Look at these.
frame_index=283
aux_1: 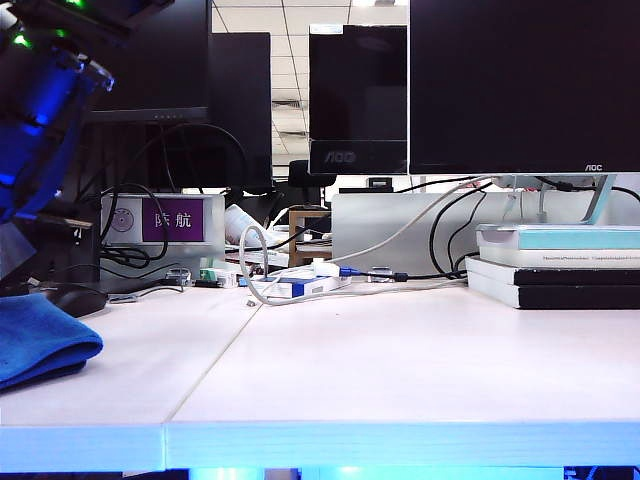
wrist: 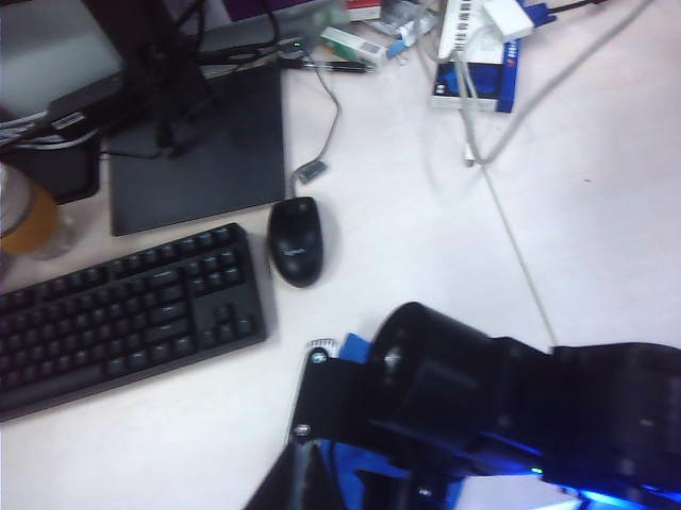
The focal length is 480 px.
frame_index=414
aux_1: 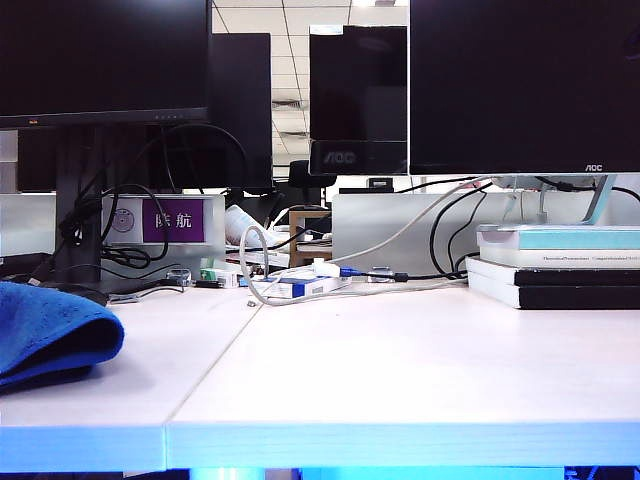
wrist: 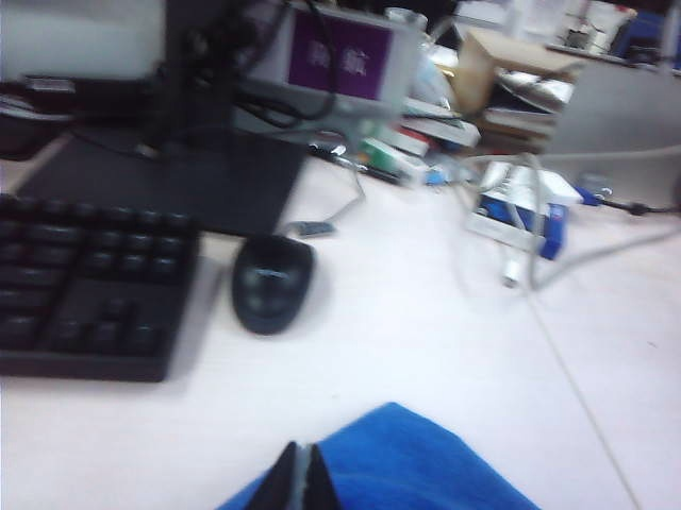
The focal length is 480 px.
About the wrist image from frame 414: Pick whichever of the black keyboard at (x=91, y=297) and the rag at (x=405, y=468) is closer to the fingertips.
The rag.
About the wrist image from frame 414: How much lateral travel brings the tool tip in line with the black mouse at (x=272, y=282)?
47 mm to the left.
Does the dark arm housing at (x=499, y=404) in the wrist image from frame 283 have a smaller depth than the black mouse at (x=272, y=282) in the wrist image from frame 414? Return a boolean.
True
